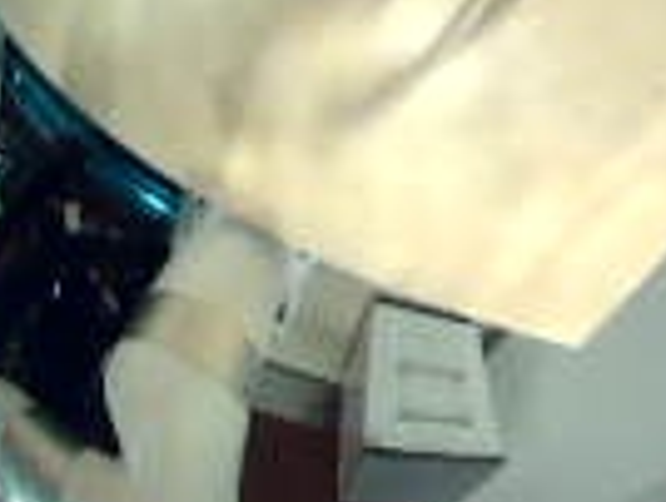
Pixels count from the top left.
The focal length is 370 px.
Query: Which is nearer in depth, the spot at (345, 360) or the spot at (390, 360)?
A. the spot at (390, 360)
B. the spot at (345, 360)
Result: A.
Query: From where the camera stands, is the spot at (340, 166) or the spot at (593, 454) closer?
A. the spot at (340, 166)
B. the spot at (593, 454)
Result: A.
Query: Give me the depth of the spot at (474, 255).
A. 149 millimeters
B. 297 millimeters
C. 75 millimeters
Result: B.
Query: How far is the spot at (504, 86) from where the picture was taken?
A. 209 millimeters
B. 319 millimeters
C. 137 millimeters
D. 89 millimeters
Result: A.
Query: is the camera less than 200 millimeters away from the spot at (583, 330)
A. No
B. Yes
Result: A.
Query: Measure how far the spot at (340, 166) and the spot at (583, 330) are from each other.
A. 117 millimeters
B. 74 millimeters
C. 186 millimeters
D. 295 millimeters
Result: D.
